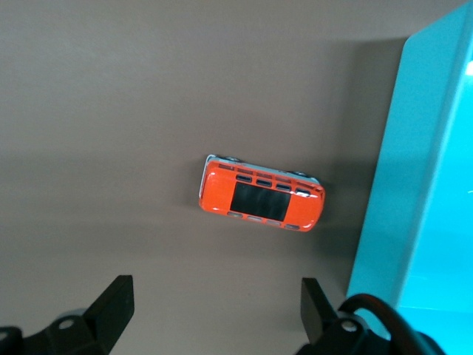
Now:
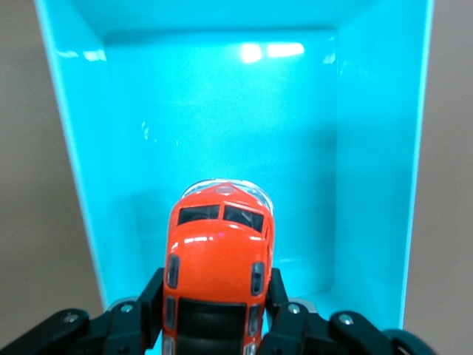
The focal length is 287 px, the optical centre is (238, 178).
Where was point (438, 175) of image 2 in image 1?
out of view
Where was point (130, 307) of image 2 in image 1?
on the gripper
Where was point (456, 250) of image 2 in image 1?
out of view
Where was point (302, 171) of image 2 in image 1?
out of view
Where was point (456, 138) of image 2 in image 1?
out of view
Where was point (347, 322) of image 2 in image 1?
on the gripper
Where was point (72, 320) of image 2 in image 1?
on the gripper
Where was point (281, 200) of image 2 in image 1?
out of view
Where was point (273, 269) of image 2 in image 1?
on the gripper
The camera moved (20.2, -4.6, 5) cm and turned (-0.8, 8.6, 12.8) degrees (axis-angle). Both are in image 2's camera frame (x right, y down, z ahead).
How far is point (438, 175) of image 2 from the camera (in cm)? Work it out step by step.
Same point in image 1: out of view, so can't triangulate
Depth ≈ 35.2 cm
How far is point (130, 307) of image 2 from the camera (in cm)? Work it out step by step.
Same point in image 1: it moves with the camera, so can't triangulate
Depth ≈ 11.5 cm
